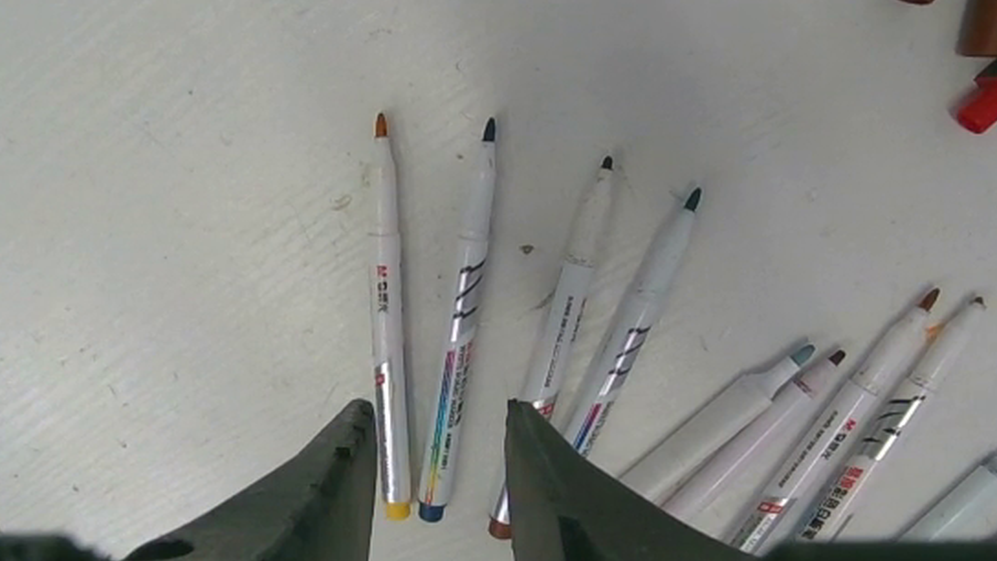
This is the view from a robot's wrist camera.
tool tip to the white pen at pixel column 442, row 444 along axis: 43mm
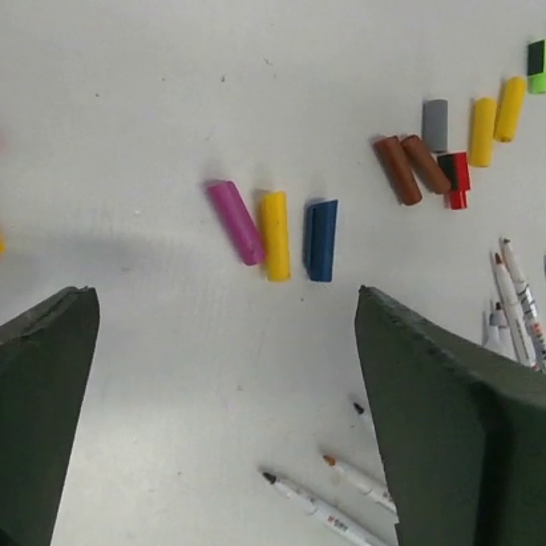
tool tip to the blue cap at pixel column 319, row 245 along axis: 82mm
